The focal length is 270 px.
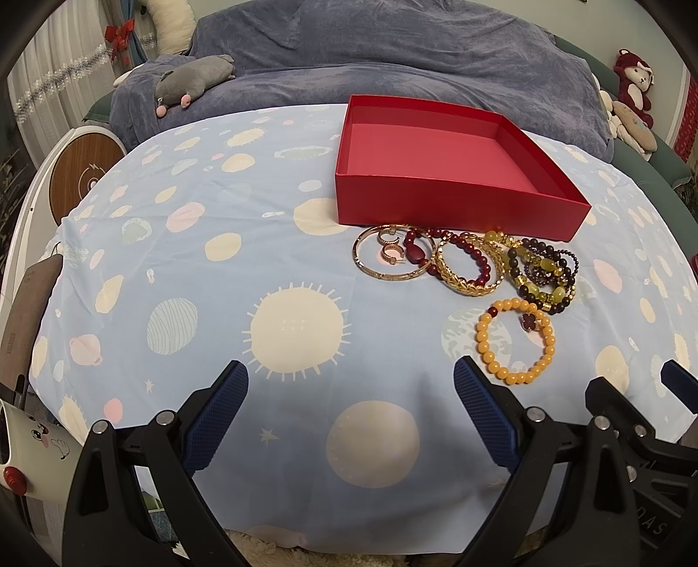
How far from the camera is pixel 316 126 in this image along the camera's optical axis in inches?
14.22

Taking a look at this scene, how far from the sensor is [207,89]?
81.3 centimetres

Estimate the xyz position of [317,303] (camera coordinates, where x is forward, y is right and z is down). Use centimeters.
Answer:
(17.7, -2.1, 1.4)

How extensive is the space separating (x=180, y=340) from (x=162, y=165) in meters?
0.347

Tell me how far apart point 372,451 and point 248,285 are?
0.139 m

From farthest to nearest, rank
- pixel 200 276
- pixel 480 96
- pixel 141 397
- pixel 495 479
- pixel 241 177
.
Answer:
1. pixel 480 96
2. pixel 241 177
3. pixel 200 276
4. pixel 141 397
5. pixel 495 479

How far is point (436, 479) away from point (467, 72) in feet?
4.532

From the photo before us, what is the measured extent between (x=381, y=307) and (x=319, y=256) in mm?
62

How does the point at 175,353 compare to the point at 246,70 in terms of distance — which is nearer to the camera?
the point at 175,353

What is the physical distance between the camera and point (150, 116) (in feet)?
2.369

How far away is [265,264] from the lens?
7.78 inches

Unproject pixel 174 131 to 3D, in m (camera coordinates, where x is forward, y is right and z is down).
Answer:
(0.445, -0.400, -0.349)

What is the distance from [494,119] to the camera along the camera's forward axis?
1.044 ft

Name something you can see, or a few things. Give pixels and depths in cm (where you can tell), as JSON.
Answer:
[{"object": "yellow bead bracelet", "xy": [515, 340]}, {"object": "blue blanket", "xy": [393, 52]}, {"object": "white mug", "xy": [31, 445]}, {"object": "thin gold bangle", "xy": [393, 257]}, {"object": "empty red box", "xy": [441, 148], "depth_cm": 30.9}, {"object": "table", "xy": [196, 262], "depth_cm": 20.1}]

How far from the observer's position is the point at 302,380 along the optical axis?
0.480 feet

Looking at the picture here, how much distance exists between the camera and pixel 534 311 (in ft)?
0.524

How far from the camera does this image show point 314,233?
0.216 meters

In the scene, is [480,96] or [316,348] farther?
[480,96]
